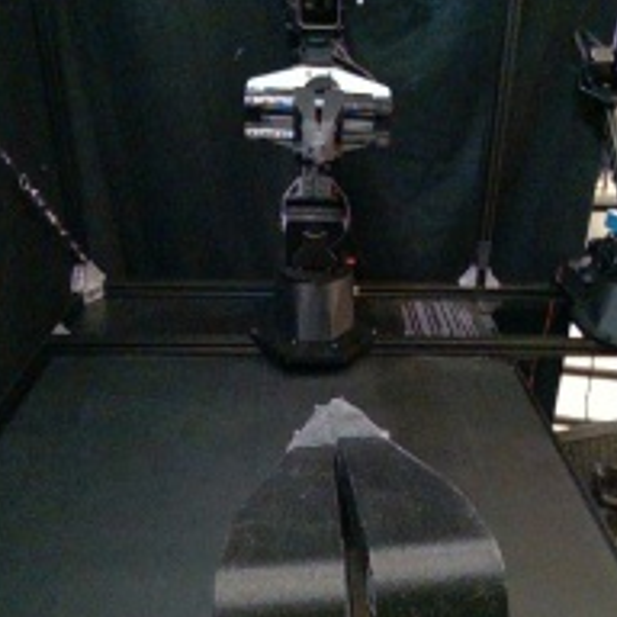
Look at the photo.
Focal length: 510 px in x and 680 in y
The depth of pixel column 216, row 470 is 61.1 cm.
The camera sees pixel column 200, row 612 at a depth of 46.7 cm.
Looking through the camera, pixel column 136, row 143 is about 93.2 cm away.
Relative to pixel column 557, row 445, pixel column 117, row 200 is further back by 32.7 cm.
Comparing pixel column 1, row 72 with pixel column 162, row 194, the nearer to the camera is pixel column 1, row 72.
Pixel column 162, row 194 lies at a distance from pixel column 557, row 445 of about 74.0 cm.
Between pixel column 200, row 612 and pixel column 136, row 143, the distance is 67.4 cm.
